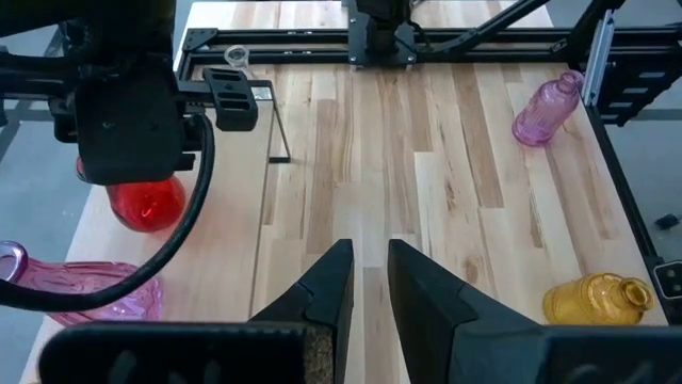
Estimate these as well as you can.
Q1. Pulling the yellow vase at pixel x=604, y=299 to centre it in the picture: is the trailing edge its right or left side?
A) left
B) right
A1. B)

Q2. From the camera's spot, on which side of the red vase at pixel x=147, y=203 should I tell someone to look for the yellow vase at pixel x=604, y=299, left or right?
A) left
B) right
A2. B)

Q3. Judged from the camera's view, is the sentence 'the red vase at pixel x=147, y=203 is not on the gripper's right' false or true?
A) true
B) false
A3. A)

